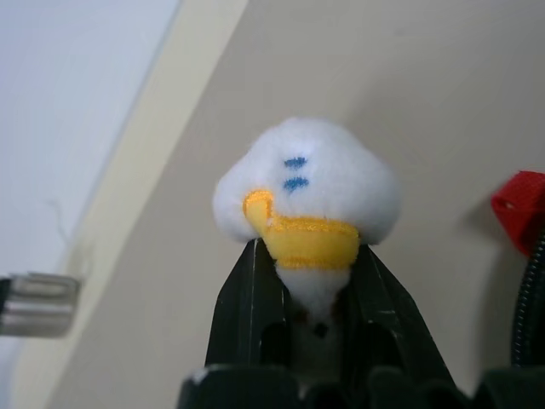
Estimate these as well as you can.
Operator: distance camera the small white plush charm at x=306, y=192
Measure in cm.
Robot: 6.9 centimetres.
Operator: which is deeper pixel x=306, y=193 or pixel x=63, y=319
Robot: Pixel x=63, y=319.
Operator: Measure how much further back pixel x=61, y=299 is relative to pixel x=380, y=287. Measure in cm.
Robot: 33.6 centimetres.
